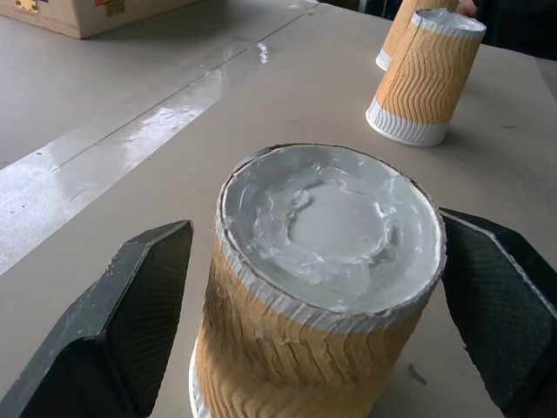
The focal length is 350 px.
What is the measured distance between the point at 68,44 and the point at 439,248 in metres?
0.384

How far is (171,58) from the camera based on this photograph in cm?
33.5

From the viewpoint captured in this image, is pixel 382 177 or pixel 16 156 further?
pixel 16 156

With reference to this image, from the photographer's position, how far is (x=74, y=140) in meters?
0.222

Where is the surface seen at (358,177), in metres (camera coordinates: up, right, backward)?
(0.009, 0.021, -0.092)

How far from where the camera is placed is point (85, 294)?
0.064 m

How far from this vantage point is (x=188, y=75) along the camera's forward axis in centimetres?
31.5

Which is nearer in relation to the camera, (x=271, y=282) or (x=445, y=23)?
(x=271, y=282)

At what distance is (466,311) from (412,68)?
0.715 feet

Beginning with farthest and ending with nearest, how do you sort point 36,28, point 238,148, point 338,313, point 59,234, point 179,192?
point 36,28 → point 238,148 → point 179,192 → point 59,234 → point 338,313

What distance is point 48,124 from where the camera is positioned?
231 millimetres

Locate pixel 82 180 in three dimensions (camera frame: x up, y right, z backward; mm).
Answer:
(16, -112, -195)

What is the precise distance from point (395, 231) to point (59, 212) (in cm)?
17.0

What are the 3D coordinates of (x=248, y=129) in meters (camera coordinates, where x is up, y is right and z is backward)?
(0.061, -0.023, -0.261)

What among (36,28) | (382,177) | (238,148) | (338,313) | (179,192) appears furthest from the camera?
(36,28)

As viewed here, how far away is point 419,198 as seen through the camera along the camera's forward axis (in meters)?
0.084

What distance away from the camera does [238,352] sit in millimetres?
77

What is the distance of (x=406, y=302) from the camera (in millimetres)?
66

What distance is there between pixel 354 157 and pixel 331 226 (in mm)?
27

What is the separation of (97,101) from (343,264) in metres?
0.261

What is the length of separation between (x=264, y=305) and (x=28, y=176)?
0.190 m

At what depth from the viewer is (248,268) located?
6.6 cm

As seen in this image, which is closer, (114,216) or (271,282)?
(271,282)
